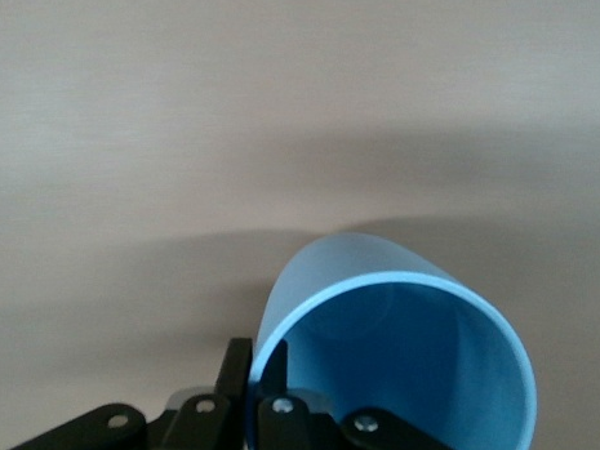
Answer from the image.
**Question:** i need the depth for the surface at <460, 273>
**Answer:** Maybe 25.9 centimetres.

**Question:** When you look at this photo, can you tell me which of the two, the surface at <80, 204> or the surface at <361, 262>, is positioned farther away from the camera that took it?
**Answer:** The surface at <80, 204>, it's more distant.

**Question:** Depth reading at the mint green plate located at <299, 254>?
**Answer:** This photo doesn't show any mint green plate.

